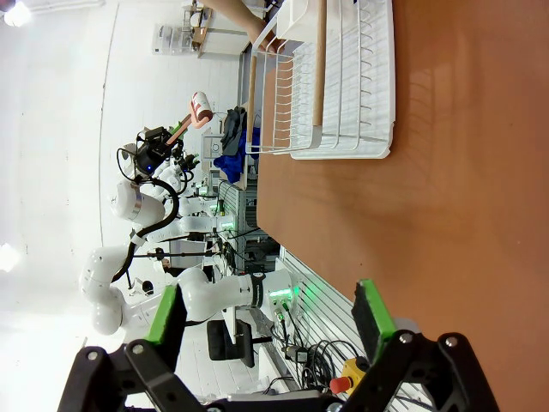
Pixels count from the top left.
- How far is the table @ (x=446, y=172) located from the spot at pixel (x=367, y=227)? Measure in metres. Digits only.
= 0.215
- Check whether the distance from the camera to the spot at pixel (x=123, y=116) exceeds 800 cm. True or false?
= false
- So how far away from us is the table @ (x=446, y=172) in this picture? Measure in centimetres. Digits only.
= 37.7
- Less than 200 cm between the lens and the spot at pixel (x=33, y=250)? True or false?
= false
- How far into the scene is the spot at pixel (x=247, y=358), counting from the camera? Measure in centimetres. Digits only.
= 258.7
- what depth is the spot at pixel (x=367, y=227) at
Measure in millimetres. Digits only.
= 565
